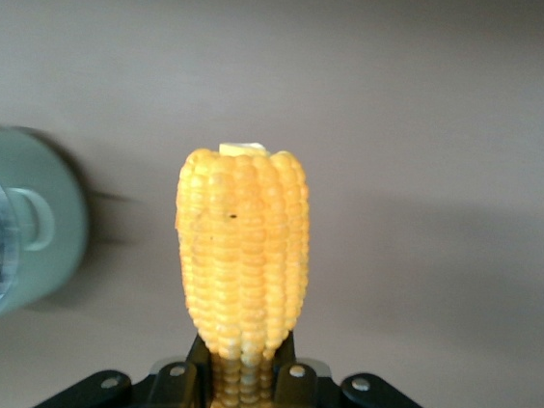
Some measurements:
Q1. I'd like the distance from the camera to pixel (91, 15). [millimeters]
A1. Approx. 480 millimeters

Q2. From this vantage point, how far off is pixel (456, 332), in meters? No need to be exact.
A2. Approx. 0.46 meters

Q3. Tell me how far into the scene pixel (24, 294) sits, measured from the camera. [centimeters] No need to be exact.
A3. Approx. 47 centimeters

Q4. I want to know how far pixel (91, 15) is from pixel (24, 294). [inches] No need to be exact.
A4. Approx. 14 inches

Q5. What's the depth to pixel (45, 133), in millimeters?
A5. Approx. 520 millimeters

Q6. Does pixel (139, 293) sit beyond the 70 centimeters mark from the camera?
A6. No

